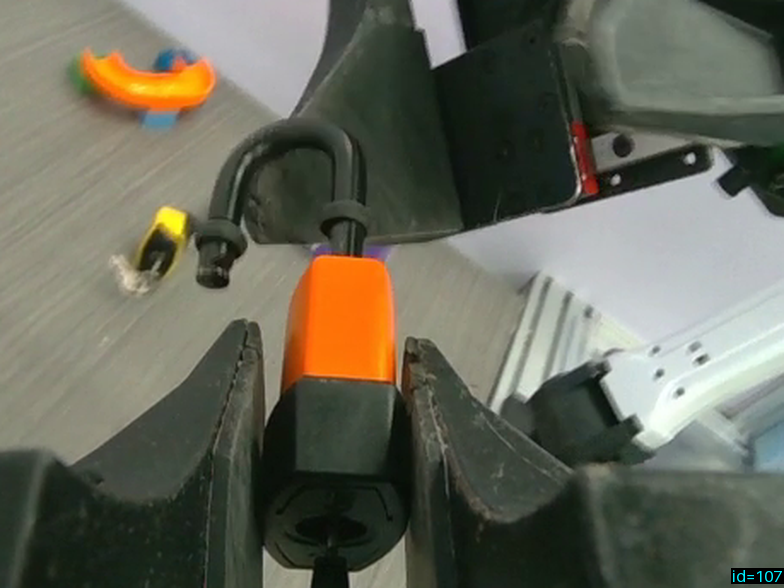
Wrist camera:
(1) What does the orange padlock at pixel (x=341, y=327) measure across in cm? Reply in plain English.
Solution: The true width of the orange padlock at pixel (x=341, y=327) is 1.8 centimetres.
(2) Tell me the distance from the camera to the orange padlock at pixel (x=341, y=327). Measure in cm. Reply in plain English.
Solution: The distance between the camera and the orange padlock at pixel (x=341, y=327) comes out to 12.0 centimetres.
